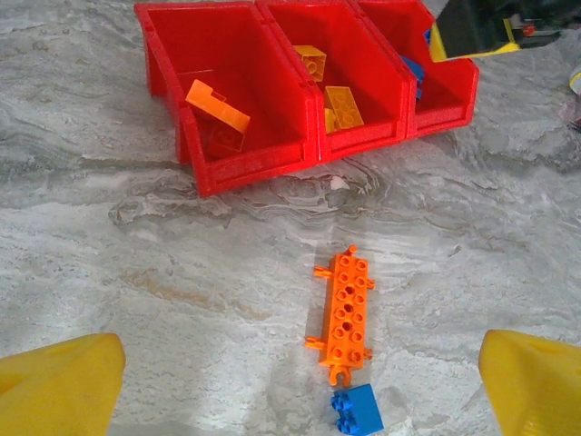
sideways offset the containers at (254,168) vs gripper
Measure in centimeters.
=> 4.1 cm left
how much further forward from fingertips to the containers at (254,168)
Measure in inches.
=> around 9.6 in
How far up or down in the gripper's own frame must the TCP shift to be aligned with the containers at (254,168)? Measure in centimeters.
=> 2.7 cm down
